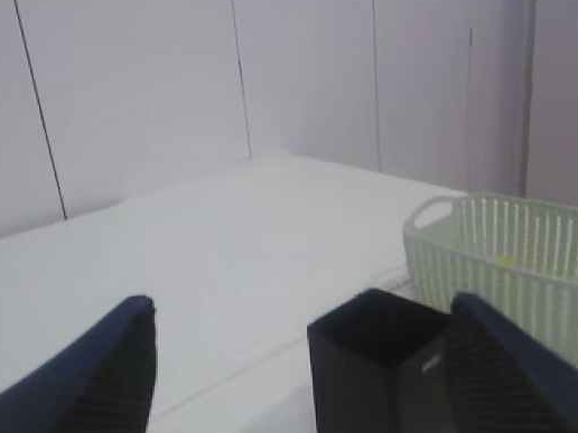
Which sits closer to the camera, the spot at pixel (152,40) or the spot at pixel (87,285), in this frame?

The spot at pixel (87,285)

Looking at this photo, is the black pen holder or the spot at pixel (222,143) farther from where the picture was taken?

The spot at pixel (222,143)

